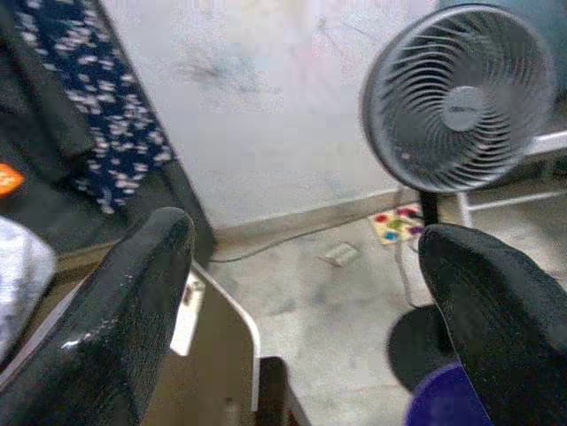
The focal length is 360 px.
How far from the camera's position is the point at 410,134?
52.6cm

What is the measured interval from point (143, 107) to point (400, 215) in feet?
3.201

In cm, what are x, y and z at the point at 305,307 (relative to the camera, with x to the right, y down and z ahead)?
(6.5, 29.9, 115.6)

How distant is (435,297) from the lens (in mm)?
96

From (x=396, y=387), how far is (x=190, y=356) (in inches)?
27.91

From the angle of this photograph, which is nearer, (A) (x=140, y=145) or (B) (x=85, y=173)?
(B) (x=85, y=173)

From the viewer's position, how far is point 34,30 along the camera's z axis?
31.52 inches

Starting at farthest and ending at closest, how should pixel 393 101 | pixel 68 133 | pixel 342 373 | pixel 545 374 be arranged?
pixel 342 373 → pixel 68 133 → pixel 393 101 → pixel 545 374

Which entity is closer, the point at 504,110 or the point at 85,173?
the point at 504,110

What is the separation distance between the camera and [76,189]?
87.4 cm

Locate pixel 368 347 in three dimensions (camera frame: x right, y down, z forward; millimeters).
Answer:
(226, 361, 975)

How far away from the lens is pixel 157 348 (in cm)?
7.7

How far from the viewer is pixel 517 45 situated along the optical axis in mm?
489

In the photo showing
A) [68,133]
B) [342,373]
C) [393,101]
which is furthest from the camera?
[342,373]

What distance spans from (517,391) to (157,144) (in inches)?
45.83

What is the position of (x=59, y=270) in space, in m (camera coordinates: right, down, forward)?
(-0.246, 0.061, 0.392)

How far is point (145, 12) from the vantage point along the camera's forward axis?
1147 millimetres

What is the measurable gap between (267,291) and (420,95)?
35.87 inches

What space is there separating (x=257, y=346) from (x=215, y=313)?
9.3 centimetres

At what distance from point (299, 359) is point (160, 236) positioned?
1.017 metres

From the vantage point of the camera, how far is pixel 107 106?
0.989 meters

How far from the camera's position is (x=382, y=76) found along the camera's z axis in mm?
484

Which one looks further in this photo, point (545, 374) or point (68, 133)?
point (68, 133)
